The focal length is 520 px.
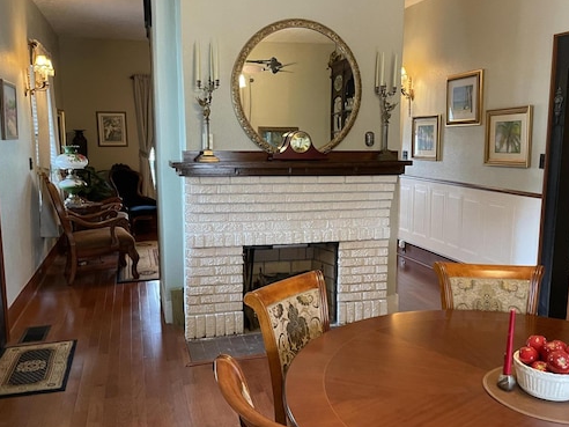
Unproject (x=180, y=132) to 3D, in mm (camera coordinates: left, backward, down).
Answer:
(700, -3543, -549)

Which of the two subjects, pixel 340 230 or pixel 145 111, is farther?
pixel 145 111

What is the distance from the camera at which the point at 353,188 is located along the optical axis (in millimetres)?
3608

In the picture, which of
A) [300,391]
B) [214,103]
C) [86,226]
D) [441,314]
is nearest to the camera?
[300,391]

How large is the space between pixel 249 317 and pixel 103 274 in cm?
214

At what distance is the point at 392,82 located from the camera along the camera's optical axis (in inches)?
143

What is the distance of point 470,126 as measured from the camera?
4.81 meters

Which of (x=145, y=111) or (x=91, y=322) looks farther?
(x=145, y=111)

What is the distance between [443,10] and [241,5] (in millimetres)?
2696

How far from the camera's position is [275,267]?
3.92 meters

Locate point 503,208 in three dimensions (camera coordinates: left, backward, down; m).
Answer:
(-1.90, -4.40, -0.04)

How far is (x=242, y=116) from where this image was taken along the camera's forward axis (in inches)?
135

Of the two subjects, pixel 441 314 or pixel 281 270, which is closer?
pixel 441 314

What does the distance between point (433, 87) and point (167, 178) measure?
312 cm

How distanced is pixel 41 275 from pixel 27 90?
173cm

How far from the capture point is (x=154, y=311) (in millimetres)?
4127

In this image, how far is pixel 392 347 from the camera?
5.26 feet

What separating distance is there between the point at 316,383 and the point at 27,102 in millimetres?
4526

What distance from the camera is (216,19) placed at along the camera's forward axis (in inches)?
130

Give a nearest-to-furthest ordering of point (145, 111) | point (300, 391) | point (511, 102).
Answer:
point (300, 391), point (511, 102), point (145, 111)

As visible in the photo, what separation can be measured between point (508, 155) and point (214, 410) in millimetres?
3190

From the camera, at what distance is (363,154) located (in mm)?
3664

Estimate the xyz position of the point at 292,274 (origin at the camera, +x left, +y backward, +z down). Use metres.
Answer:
(-0.06, -3.95, 0.47)
